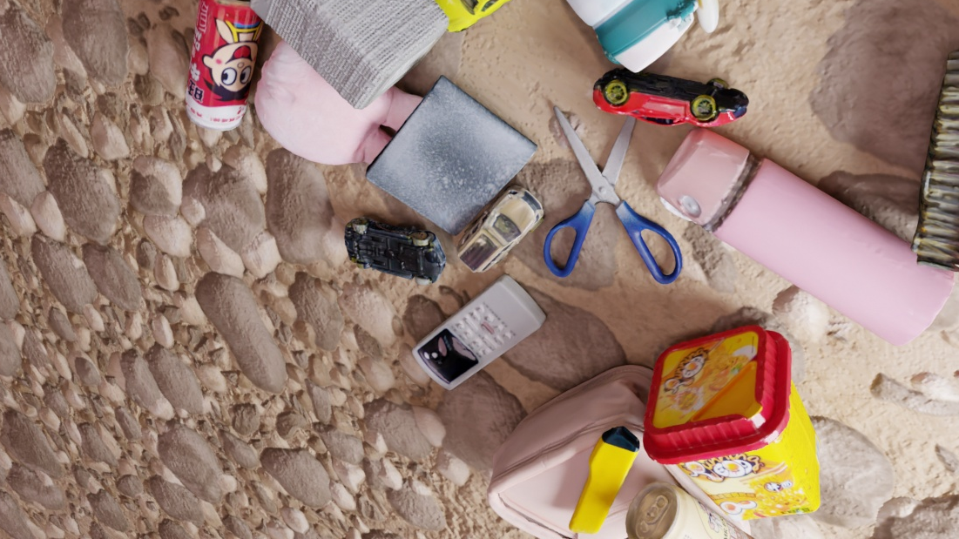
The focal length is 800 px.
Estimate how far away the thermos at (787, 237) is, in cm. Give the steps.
Opposite edges: (671, 156), (937, 315)
Real span across the view ≈ 21.8 cm
Apparent span = √((937 − 671)² + (315 − 156)²) = 310 px
Depth = focal length × real span / apparent span = 800 × 21.8 / 310 = 56.3 cm
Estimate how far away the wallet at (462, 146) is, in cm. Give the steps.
Opposite edges: (489, 110), (410, 208)
Real span across the view ≈ 10.4 cm
Apparent span = √((489 − 410)² + (208 − 110)²) = 126 px
Depth = focal length × real span / apparent span = 800 × 10.4 / 126 = 66.0 cm
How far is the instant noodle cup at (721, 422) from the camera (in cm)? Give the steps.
Opposite edges: (740, 326), (740, 520)
Real span across the view ≈ 15.2 cm
Apparent span = 520 − 326 = 194 px
Depth = focal length × real span / apparent span = 800 × 15.2 / 194 = 62.7 cm
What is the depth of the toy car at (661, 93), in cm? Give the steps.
Opposite edges: (593, 89), (747, 107)
Real span across the view ≈ 10.9 cm
Apparent span = √((747 − 593)² + (107 − 89)²) = 155 px
Depth = focal length × real span / apparent span = 800 × 10.9 / 155 = 56.3 cm
